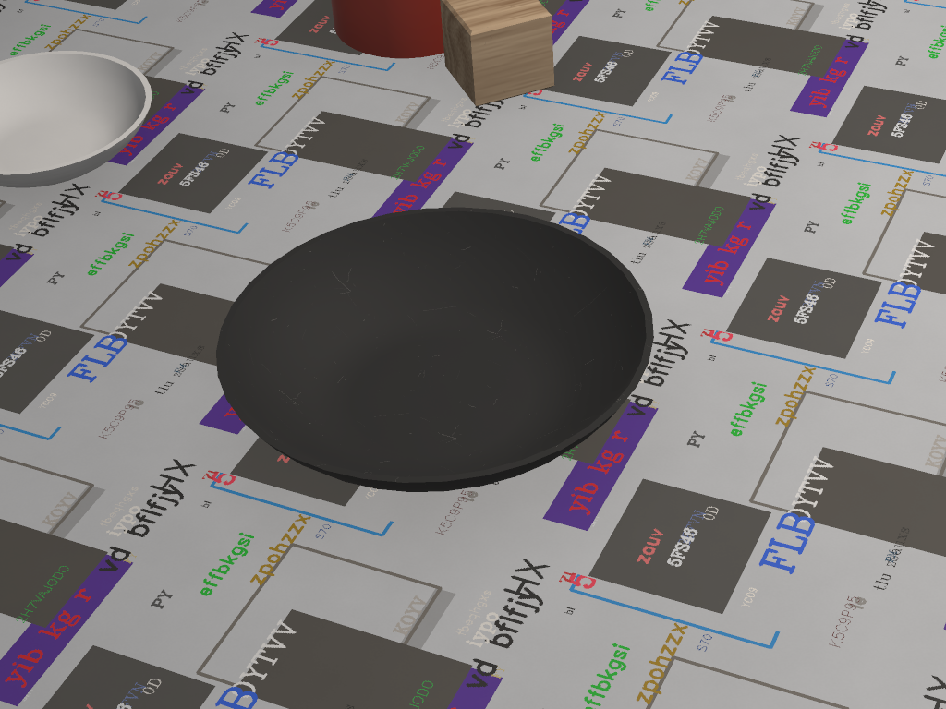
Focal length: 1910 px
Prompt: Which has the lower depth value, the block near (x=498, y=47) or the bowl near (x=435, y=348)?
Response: The bowl

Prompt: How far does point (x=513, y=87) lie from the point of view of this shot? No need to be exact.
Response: 96 centimetres

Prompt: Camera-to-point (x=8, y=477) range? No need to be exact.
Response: 76 centimetres

